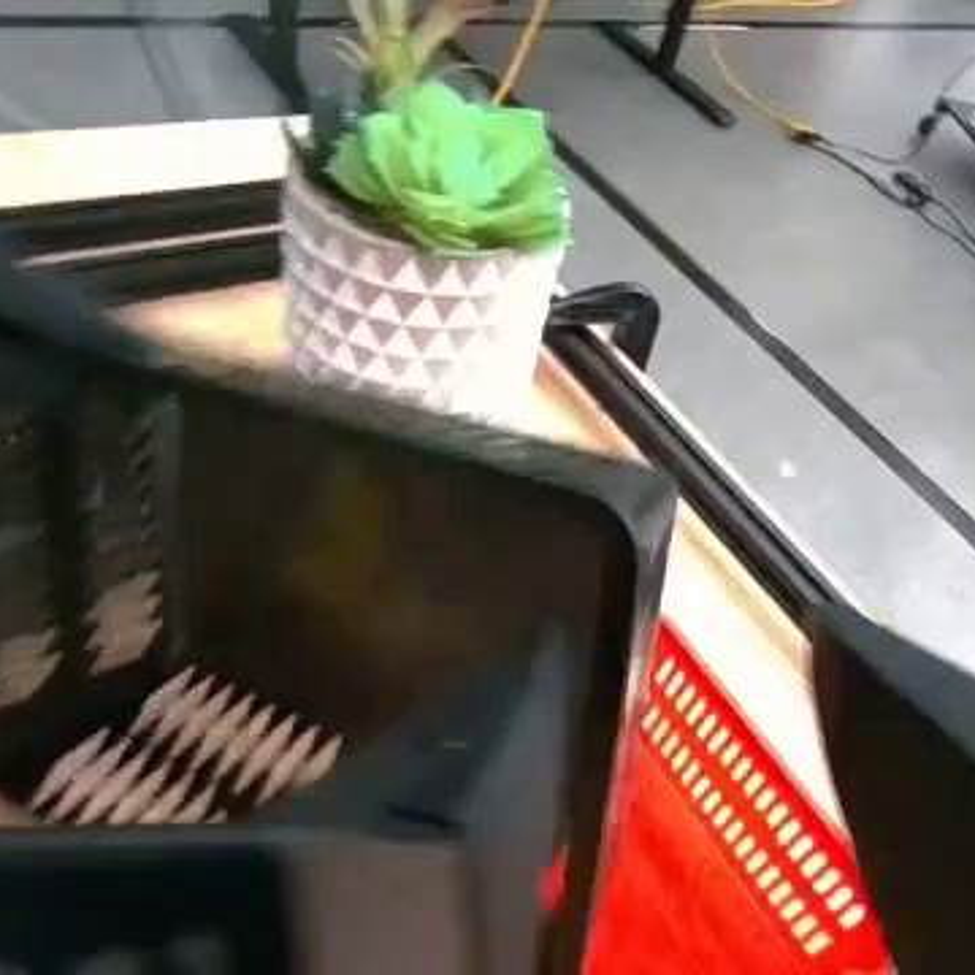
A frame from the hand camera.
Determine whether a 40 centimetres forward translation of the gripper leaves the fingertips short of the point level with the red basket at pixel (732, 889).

nope

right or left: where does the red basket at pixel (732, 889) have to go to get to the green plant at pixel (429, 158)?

left

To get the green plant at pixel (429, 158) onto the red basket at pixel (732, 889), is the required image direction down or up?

down

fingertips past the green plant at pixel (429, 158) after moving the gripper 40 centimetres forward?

yep

